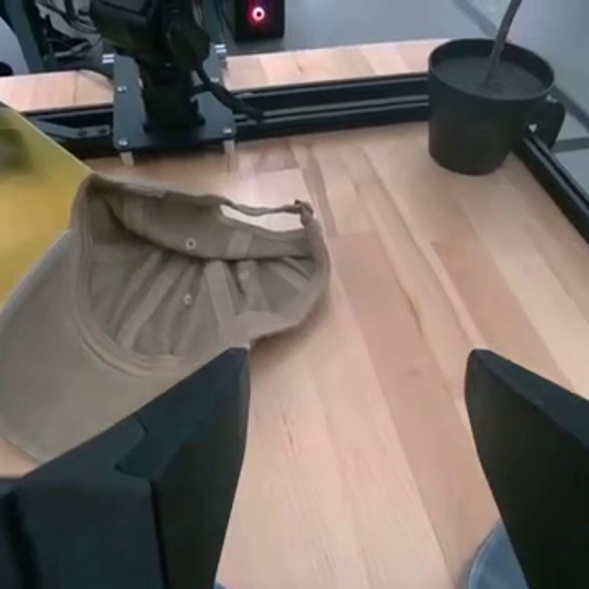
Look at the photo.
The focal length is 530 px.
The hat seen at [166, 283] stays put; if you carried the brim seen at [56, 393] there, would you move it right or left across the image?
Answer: right
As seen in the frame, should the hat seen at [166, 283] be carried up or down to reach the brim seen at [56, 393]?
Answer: down
